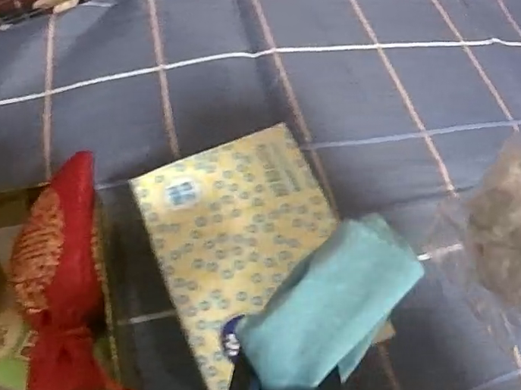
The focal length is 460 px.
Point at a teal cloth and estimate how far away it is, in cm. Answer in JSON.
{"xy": [322, 320], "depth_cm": 10.8}
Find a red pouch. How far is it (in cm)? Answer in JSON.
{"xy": [57, 248], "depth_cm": 19.1}
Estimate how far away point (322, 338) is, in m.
0.10
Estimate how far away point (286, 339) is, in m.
0.10
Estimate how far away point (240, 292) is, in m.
0.21
